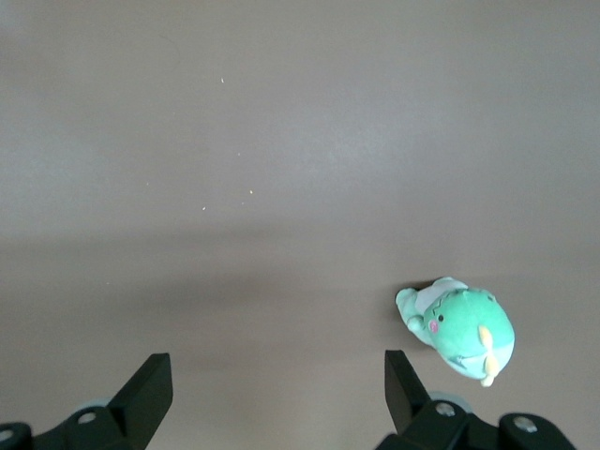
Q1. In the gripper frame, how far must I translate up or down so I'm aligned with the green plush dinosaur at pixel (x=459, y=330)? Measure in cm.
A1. down: 9.8

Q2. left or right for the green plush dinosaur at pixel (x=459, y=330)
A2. right

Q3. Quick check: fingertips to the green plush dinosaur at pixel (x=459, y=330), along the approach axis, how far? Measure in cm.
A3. 26.4

